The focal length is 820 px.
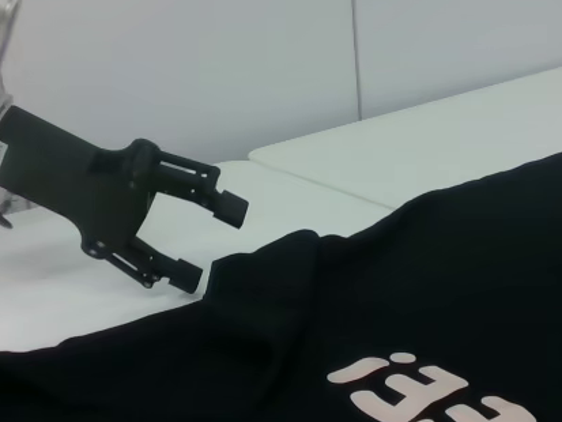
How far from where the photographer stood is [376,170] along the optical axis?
788mm

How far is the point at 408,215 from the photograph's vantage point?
0.644m

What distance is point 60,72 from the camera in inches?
32.26

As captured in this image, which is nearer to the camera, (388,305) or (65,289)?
(388,305)

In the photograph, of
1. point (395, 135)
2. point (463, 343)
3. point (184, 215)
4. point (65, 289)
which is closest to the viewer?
point (463, 343)

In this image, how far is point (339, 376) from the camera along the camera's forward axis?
1.397 feet

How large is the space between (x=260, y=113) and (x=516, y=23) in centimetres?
39.7

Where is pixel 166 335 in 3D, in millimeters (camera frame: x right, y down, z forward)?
(-67, 73, 484)

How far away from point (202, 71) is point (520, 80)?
46.8 cm

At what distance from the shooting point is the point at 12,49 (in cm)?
79.2

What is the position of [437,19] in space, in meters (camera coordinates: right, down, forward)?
(0.196, -0.239, 1.032)

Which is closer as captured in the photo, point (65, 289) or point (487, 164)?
point (65, 289)

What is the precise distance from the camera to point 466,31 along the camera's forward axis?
1061 millimetres

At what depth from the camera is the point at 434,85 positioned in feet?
3.476

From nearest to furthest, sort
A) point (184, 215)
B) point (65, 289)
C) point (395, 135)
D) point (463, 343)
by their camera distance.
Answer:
point (463, 343) → point (65, 289) → point (184, 215) → point (395, 135)

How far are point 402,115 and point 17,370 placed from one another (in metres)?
0.655

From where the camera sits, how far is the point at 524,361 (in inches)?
16.63

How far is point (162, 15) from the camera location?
2.807 ft

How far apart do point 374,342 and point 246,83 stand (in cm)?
52.3

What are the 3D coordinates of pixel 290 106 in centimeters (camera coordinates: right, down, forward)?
(1.1, -12.1, 95.9)

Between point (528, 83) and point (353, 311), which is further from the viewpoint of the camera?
point (528, 83)

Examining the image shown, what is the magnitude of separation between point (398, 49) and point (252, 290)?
1.857 feet

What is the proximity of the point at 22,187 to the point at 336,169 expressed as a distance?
368 mm
